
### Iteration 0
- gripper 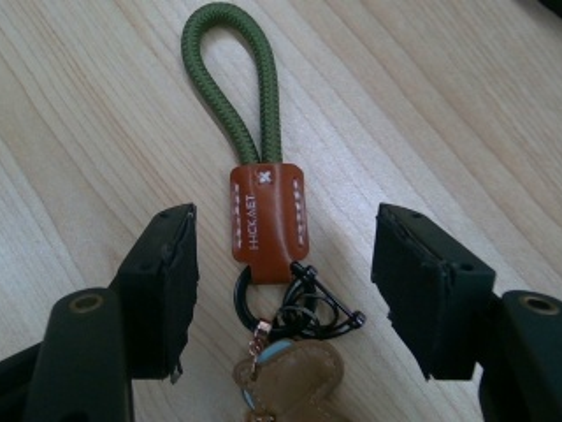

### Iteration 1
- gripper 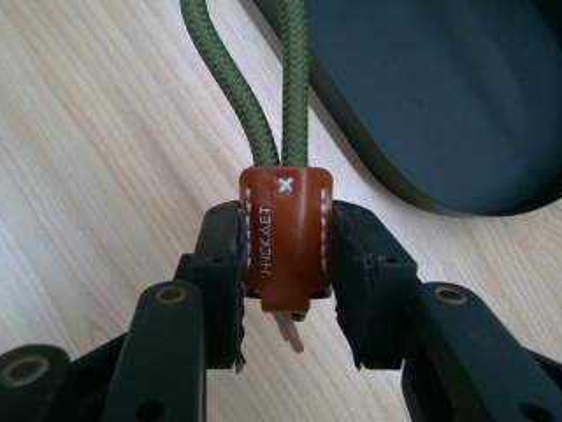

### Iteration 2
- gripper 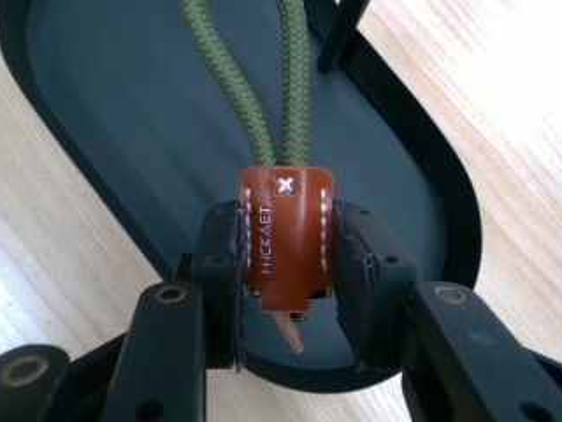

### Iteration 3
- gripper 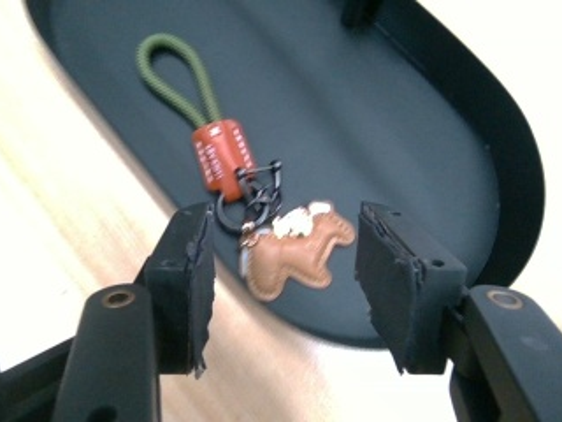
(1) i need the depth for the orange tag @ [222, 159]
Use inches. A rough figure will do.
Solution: The range from the camera to the orange tag @ [222, 159] is 8 inches.
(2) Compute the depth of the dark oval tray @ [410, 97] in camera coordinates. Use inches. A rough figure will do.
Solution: From the lens, the dark oval tray @ [410, 97] is about 8 inches away.
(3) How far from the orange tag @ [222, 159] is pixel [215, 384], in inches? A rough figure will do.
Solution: The real-world distance between pixel [215, 384] and the orange tag @ [222, 159] is approximately 4 inches.
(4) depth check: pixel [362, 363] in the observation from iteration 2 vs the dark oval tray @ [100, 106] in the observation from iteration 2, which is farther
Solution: When pixel [362, 363] in the observation from iteration 2 and the dark oval tray @ [100, 106] in the observation from iteration 2 are compared by camera distance, the farther is the dark oval tray @ [100, 106] in the observation from iteration 2.
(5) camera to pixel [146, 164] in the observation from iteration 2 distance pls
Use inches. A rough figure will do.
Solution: Looking through the camera, pixel [146, 164] in the observation from iteration 2 is about 8 inches away.
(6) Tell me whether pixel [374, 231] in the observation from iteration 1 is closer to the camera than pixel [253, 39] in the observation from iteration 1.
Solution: yes
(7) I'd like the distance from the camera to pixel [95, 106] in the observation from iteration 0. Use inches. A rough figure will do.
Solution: Pixel [95, 106] in the observation from iteration 0 appears at a camera distance of 6 inches.
